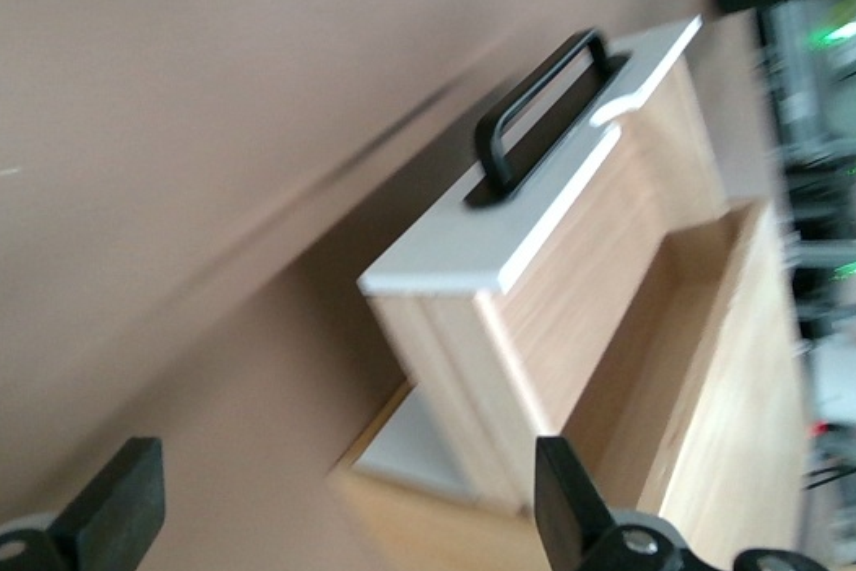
Q1. In this picture, how far from the camera is the handle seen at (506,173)?
A1. 31.7 centimeters

Q2. left/right + up/down from the gripper axis to the handle
A2. 6.8 centimeters to the right, 6.8 centimeters up

